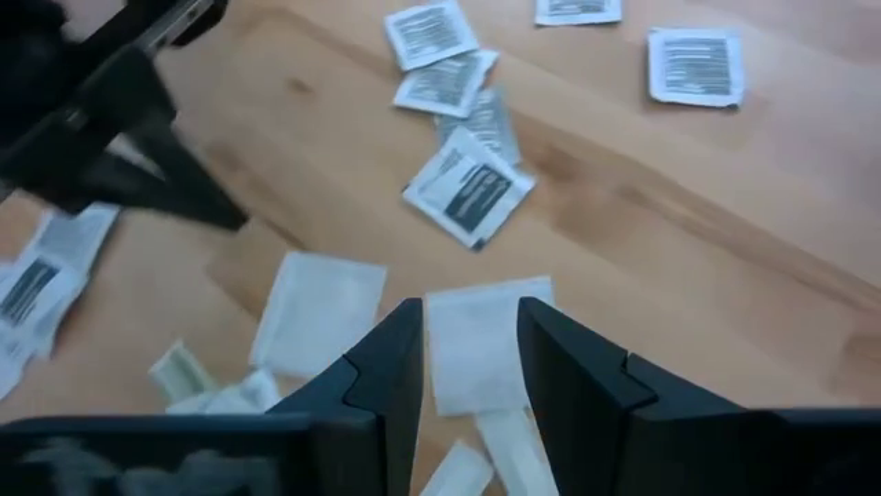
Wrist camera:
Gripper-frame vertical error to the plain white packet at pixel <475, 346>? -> 66 mm down
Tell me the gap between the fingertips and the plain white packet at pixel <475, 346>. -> 113 mm
